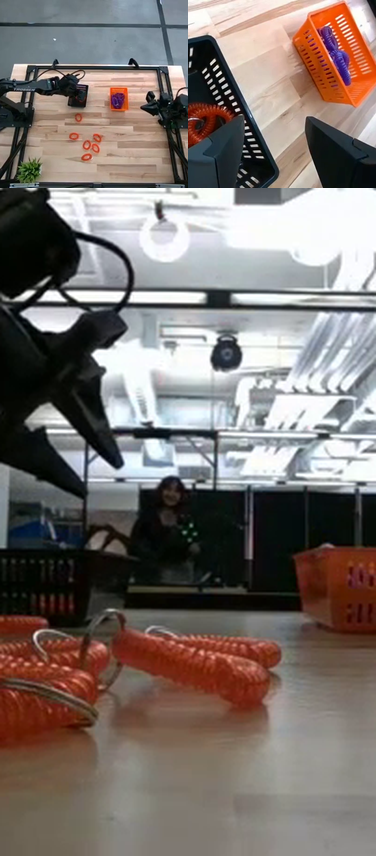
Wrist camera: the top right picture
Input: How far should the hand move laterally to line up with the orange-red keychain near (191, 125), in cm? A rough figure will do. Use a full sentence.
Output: Centering the tool tip on the orange-red keychain near (191, 125) calls for a sideways translation of 8 centimetres to the left.
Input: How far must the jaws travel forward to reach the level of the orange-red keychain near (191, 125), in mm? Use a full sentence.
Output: The along-axis distance from the fingertips to the orange-red keychain near (191, 125) works out to 57 millimetres.
